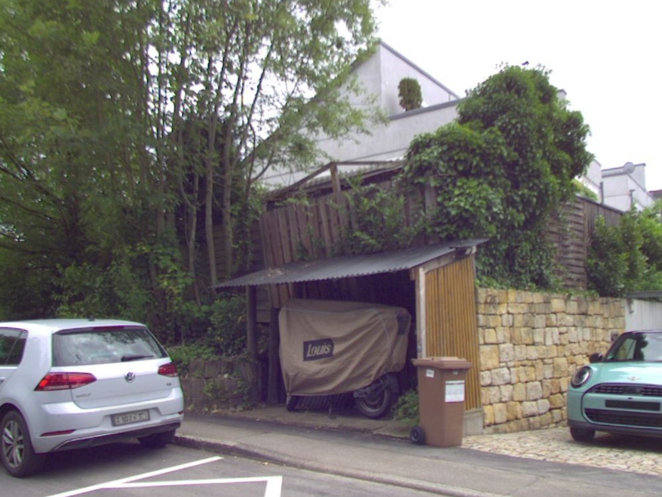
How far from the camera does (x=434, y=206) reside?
9.10 m

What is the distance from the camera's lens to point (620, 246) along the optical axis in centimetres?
1206

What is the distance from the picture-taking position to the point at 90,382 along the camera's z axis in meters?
6.00

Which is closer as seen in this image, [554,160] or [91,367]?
[91,367]

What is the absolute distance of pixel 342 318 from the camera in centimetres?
828

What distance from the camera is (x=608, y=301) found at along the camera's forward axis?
38.2 feet

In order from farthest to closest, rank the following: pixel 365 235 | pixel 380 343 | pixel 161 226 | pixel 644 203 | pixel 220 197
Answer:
pixel 644 203 > pixel 220 197 > pixel 161 226 > pixel 365 235 > pixel 380 343

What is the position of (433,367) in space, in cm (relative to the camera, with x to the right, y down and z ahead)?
(109, 122, 691)

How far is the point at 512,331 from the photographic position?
8912 mm

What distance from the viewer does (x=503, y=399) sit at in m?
8.54

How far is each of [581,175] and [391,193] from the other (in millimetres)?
3708

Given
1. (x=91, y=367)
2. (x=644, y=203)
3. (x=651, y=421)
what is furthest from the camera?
(x=644, y=203)

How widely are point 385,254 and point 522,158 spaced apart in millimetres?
2509

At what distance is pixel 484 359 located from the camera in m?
8.25

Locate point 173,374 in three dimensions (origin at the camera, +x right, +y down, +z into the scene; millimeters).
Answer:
(-1660, 1295, 6877)

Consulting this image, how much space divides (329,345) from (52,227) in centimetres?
909

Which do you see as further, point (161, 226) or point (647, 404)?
point (161, 226)

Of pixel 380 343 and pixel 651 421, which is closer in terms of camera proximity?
pixel 651 421

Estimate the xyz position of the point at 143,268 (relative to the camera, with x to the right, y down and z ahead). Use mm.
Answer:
(-3273, 349, 11496)

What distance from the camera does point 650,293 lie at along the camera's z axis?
12237mm

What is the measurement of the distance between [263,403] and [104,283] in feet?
14.6

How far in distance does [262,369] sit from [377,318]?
3.12m

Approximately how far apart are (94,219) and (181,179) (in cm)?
311
